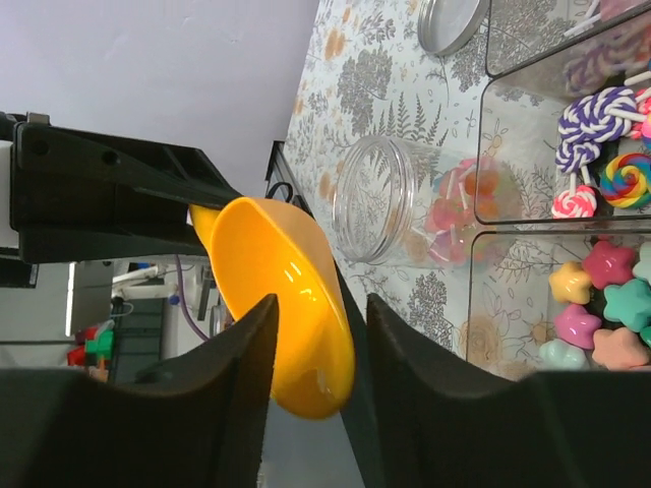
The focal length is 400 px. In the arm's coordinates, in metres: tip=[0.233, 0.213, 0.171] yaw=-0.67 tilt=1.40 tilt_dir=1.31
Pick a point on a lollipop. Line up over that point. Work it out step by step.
Lollipop: at (627, 173)
Where the gripper would land: (584, 314)
Gap right in the image ≈ 0.031 m
Gap up in the image ≈ 0.065 m
Image right, in the arm's axes = (cos(yaw), sin(yaw)) = (cos(-0.67), sin(-0.67)) = (0.784, -0.621)
Image up, in the arm's axes = (-sin(yaw), cos(yaw)) = (0.621, 0.784)
Move = gap right · image right + gap up · image up = 0.031 · (0.784, -0.621) + 0.065 · (0.621, 0.784) = (0.065, 0.032) m
New position = tip + move = (0.233, 0.213) + (0.065, 0.032) = (0.298, 0.245) m
Distance to move = √(0.065² + 0.032²) = 0.072 m
Lined up before moving (within 0.02 m)? 0.072 ≥ 0.02, so no
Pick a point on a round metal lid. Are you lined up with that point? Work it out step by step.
Round metal lid: at (449, 22)
Where the gripper would land: (584, 314)
Gap right in the image ≈ -0.082 m
Gap up in the image ≈ 0.259 m
Image right, in the arm's axes = (cos(yaw), sin(yaw)) = (cos(-0.67), sin(-0.67)) = (0.784, -0.621)
Image up, in the arm's axes = (-sin(yaw), cos(yaw)) = (0.621, 0.784)
Move = gap right · image right + gap up · image up = -0.082 · (0.784, -0.621) + 0.259 · (0.621, 0.784) = (0.097, 0.254) m
New position = tip + move = (0.233, 0.213) + (0.097, 0.254) = (0.330, 0.467) m
Distance to move = √(0.097² + 0.254²) = 0.272 m
Lined up (within 0.02 m)? 0.272 ≥ 0.02, so no
